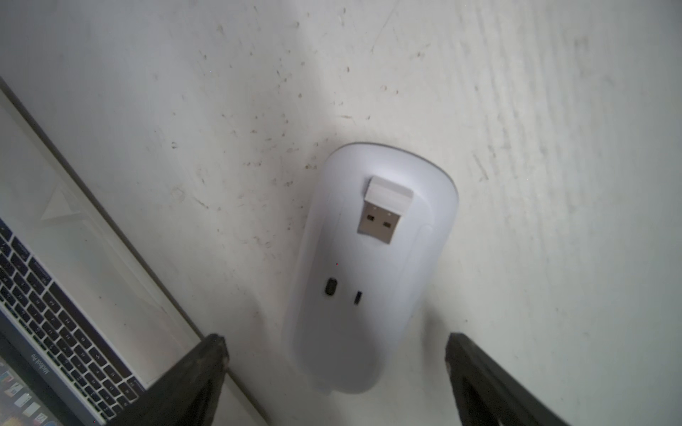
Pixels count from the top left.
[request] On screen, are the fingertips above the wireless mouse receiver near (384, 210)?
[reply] No.
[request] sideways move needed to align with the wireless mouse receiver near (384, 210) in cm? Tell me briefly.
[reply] Probably 1.7 cm right.
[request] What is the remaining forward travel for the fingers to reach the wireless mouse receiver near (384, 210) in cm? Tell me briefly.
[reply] Approximately 1.4 cm.
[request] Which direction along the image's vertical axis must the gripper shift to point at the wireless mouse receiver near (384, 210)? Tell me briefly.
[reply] Go up.
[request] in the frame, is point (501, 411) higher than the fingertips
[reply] No.
